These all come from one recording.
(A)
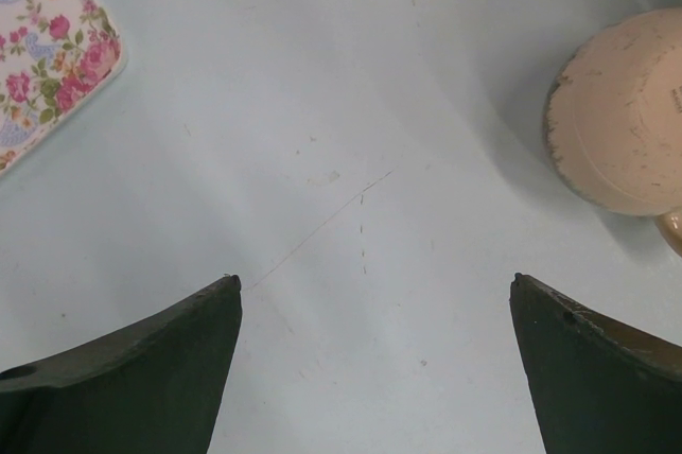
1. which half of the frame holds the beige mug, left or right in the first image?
Right
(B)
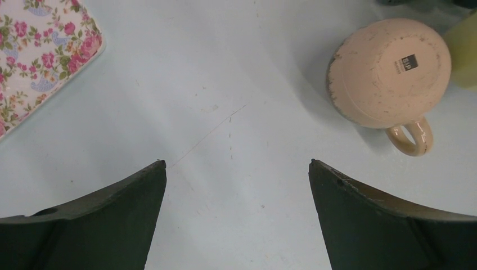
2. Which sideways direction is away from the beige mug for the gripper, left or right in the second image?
Left
